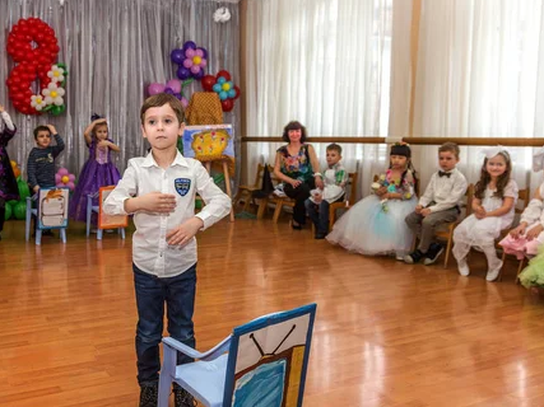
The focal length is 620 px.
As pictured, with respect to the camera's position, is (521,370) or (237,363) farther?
(521,370)

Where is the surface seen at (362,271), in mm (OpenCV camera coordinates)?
(697, 528, 4865)

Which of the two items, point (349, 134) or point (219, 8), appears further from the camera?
point (219, 8)

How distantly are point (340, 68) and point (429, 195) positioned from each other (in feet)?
7.61

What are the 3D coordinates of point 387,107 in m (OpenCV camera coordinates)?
(1.18, -0.98, 6.48)

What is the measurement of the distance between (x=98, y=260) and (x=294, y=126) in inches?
112

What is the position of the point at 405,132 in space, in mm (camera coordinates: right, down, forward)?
(1298, -688, 6167)

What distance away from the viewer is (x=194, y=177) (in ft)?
7.30

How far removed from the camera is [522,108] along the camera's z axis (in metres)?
5.08

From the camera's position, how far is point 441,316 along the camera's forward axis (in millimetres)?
3686

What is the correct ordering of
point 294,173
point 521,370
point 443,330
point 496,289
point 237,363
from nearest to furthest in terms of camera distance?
point 237,363 → point 521,370 → point 443,330 → point 496,289 → point 294,173

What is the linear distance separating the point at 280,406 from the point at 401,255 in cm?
366

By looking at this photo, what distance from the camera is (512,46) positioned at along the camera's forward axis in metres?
5.14

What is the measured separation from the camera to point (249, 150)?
9.09 m

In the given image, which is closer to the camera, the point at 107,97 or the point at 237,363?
the point at 237,363

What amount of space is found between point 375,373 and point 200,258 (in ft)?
8.57

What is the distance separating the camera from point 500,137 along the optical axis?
17.1 ft

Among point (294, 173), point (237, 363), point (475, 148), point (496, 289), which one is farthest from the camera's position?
point (294, 173)

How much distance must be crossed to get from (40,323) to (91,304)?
0.42m

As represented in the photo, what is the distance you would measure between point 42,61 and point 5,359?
535 cm

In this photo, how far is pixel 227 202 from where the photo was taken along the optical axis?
2202 millimetres

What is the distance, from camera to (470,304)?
13.0 ft

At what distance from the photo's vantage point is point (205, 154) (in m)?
7.72
